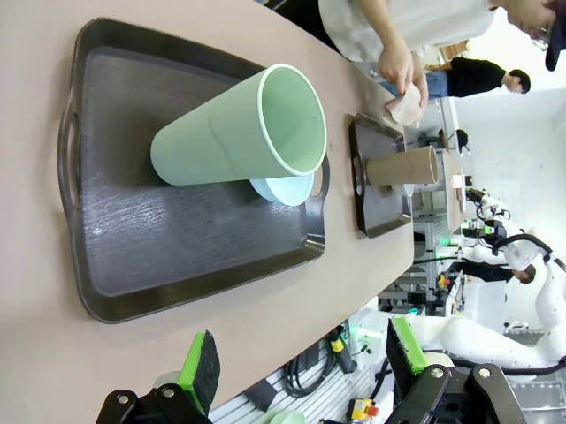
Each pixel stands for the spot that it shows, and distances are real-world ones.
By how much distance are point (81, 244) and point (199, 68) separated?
9.78 inches

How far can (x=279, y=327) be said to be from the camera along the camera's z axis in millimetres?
466

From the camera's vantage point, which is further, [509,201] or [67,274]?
[509,201]

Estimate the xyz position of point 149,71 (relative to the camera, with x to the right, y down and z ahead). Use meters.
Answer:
(-0.144, -0.157, 0.304)

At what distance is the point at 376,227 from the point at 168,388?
73.5 cm

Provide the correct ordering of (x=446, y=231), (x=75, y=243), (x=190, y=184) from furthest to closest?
(x=446, y=231)
(x=190, y=184)
(x=75, y=243)

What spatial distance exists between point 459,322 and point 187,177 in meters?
0.880

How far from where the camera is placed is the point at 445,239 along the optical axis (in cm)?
246.5

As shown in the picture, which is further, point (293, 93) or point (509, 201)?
point (509, 201)

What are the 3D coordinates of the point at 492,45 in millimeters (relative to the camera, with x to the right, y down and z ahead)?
(3115, -2550, 3585)

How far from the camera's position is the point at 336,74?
2.186ft

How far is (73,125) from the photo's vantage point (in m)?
0.234

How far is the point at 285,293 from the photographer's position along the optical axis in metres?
0.480

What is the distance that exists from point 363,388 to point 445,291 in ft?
4.830

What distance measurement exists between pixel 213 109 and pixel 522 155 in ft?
18.118

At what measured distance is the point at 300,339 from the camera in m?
0.508

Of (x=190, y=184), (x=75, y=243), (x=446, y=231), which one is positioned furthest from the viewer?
(x=446, y=231)

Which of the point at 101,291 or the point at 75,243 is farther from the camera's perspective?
the point at 101,291

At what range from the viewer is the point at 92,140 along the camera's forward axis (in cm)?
25.5

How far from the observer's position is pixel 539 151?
3.874m

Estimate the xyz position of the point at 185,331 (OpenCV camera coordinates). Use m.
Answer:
(-0.108, 0.128, 0.333)

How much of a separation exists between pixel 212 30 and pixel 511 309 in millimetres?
5654

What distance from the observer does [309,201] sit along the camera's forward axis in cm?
52.5
